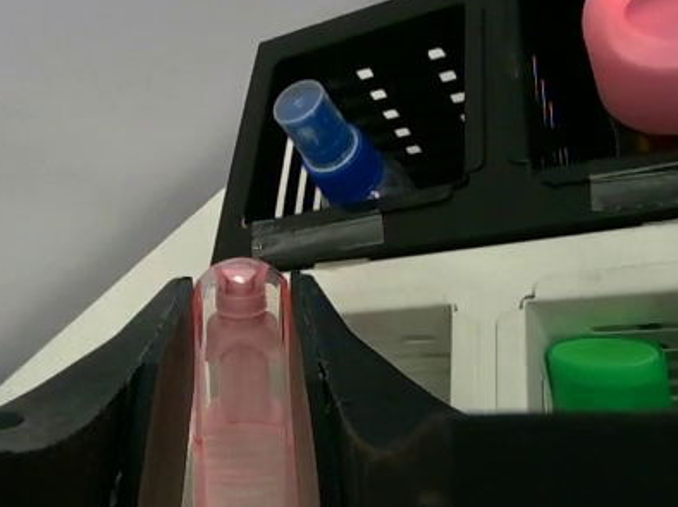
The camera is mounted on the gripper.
<question>Estimate the camera's range to the surface at x=138, y=169. Answer in a sentence.</question>
<answer>That's 422 mm.</answer>
<question>Say the depth of the surface at x=226, y=378. Tell me briefly.</question>
<answer>Looks like 152 mm.</answer>
<question>farther from camera: the surface at x=197, y=91 or the surface at x=319, y=296? Answer in a sentence.</question>
<answer>The surface at x=197, y=91, it's more distant.</answer>
<question>Where along the depth axis is the surface at x=258, y=298, counting from the camera? Tell me briefly.</question>
<answer>149 mm or so.</answer>
<question>Is the surface at x=551, y=121 or the surface at x=250, y=308 the nearer one? Tell me briefly.</question>
<answer>Closer: the surface at x=250, y=308</answer>
<question>If I drew a straight line from the surface at x=250, y=308 to the surface at x=138, y=169, how long would it be? Tell me briefly.</question>
<answer>roughly 300 mm</answer>
